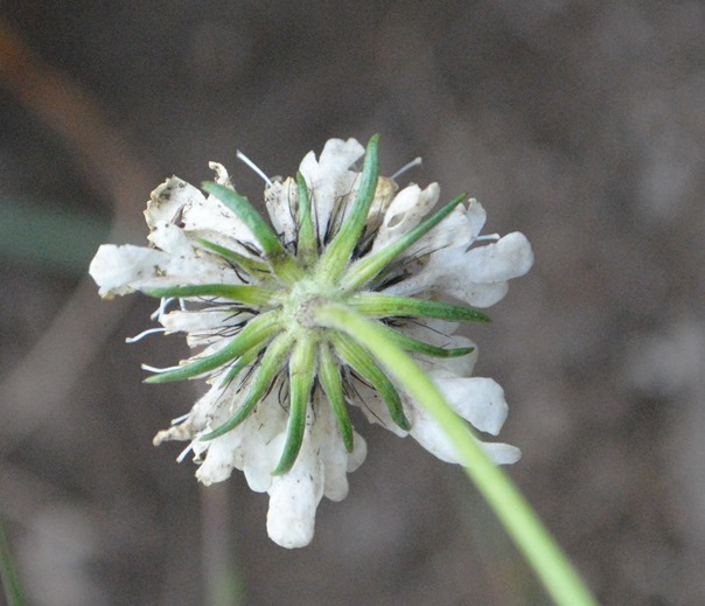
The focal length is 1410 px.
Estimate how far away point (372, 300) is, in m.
0.105
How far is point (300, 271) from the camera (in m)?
0.107
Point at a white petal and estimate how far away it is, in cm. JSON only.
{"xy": [472, 271], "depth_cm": 11.1}
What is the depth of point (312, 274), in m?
0.107
